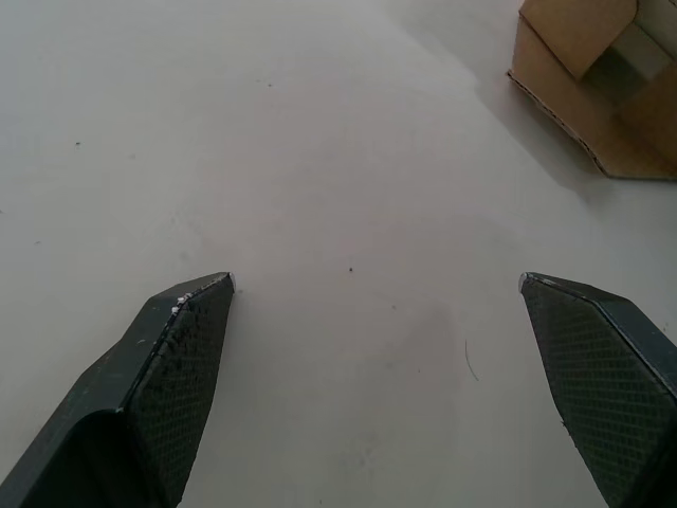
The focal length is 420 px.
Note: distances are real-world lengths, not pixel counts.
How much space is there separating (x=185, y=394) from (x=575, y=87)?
0.635ft

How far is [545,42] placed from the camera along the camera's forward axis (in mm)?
188

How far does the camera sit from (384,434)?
0.10m

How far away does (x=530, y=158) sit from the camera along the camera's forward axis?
0.16 meters

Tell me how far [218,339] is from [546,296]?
0.07 metres

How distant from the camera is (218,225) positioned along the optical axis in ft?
0.36

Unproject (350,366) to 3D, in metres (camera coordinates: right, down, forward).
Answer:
(0.003, 0.028, 0.103)

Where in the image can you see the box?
[603,79]

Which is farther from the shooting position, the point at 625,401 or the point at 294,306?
the point at 294,306

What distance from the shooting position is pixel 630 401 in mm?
62

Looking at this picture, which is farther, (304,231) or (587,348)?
(304,231)

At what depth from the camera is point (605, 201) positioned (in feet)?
0.52

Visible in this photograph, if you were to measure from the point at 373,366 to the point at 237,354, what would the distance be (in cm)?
3.4

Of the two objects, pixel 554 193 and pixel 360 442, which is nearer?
pixel 360 442

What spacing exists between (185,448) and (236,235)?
0.183ft

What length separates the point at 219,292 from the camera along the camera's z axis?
0.09 metres

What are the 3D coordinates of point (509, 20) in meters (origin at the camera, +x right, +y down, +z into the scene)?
(0.080, -0.109, 0.193)

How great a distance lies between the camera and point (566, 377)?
81mm
